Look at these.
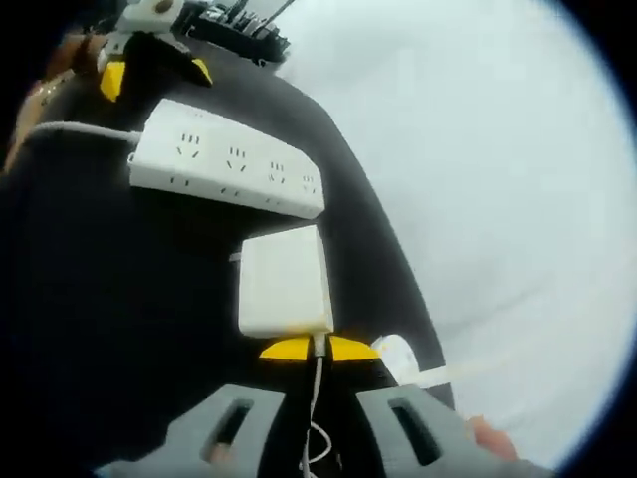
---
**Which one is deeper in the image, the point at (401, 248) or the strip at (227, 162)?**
the point at (401, 248)

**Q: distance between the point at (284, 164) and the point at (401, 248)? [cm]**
38.1cm

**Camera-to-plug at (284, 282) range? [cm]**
11.7cm

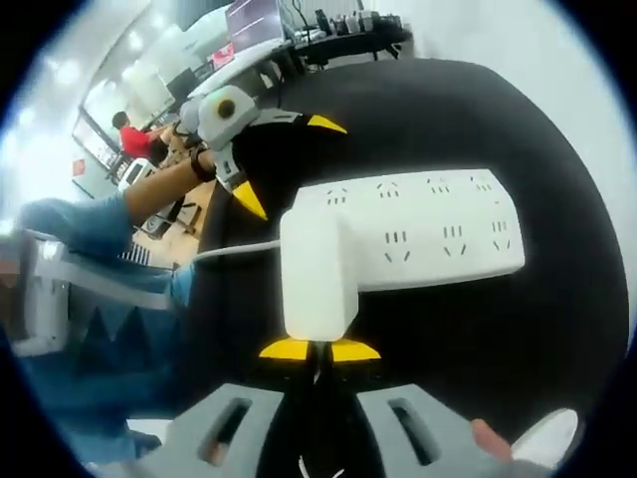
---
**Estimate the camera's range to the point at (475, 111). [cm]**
22.3cm

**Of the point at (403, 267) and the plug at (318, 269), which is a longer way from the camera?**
the point at (403, 267)

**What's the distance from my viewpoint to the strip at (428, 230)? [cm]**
14.0cm

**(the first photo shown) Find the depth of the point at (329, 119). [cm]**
64.1cm

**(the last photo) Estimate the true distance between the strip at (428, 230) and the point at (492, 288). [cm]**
8.2cm

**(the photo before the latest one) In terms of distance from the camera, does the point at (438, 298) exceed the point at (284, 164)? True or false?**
true

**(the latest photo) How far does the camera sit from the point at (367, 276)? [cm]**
14.8cm

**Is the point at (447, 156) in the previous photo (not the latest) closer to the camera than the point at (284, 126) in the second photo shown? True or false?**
false

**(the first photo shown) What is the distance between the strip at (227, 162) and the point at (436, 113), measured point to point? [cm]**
55.9cm

